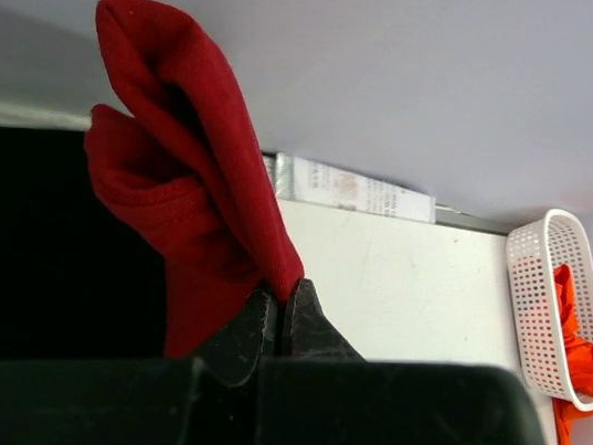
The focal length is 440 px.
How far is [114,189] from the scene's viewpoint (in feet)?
0.48

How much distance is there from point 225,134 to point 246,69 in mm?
218

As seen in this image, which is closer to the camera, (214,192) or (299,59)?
(214,192)

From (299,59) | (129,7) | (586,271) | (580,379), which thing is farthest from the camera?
(586,271)

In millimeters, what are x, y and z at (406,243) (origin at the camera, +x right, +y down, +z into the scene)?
(159, 30, 619)

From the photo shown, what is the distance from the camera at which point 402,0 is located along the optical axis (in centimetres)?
26.6

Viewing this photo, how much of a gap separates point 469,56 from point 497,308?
55.2cm

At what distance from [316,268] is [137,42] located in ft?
1.26

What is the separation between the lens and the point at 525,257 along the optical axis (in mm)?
772

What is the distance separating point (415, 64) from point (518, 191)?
466 millimetres

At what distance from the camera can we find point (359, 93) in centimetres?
37.8

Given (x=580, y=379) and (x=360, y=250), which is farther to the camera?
(x=580, y=379)

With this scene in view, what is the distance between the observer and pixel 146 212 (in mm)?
145

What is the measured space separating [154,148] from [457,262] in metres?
0.63

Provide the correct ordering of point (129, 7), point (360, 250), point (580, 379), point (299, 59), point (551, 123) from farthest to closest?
point (580, 379), point (360, 250), point (551, 123), point (299, 59), point (129, 7)

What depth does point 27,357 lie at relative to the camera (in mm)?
301

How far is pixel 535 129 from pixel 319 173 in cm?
24.8

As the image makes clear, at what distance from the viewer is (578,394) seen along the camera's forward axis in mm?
754

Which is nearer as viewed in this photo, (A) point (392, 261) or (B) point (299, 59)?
(B) point (299, 59)

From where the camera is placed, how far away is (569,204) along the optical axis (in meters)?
0.81

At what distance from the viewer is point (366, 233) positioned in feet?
1.86

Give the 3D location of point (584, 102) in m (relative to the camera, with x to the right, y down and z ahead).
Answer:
(0.276, -0.115, 0.410)

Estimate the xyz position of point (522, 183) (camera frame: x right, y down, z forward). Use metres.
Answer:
(0.352, -0.060, 0.666)
